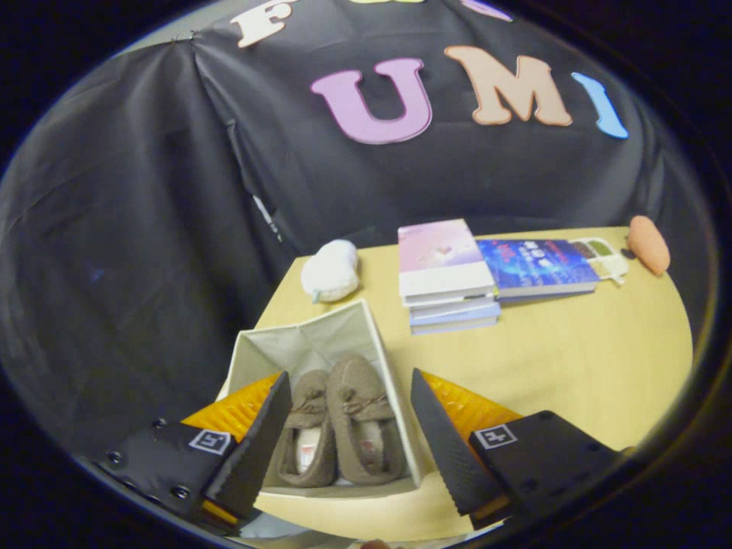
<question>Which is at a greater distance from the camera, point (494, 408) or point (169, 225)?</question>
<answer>point (169, 225)</answer>
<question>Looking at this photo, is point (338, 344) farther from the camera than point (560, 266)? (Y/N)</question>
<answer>N</answer>
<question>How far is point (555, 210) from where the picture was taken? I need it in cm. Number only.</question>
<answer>62.1</answer>
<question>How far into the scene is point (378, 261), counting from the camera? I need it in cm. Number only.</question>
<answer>64.0</answer>
